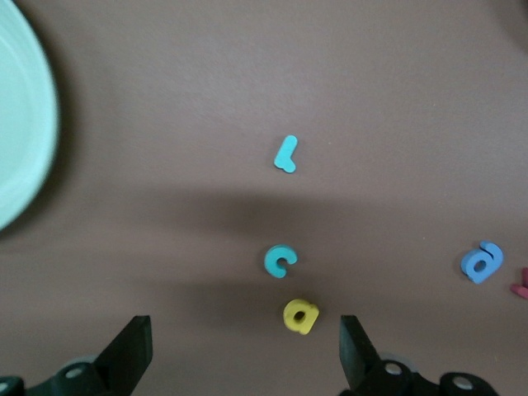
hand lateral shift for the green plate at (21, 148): left by 16.0 centimetres
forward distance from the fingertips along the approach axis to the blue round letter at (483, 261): 9.9 centimetres
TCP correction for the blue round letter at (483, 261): right by 18.9 centimetres, up by 0.4 centimetres
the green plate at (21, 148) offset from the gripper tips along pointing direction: 6.4 centimetres
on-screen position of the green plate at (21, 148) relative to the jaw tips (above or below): above
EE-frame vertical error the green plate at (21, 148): up by 9.4 centimetres
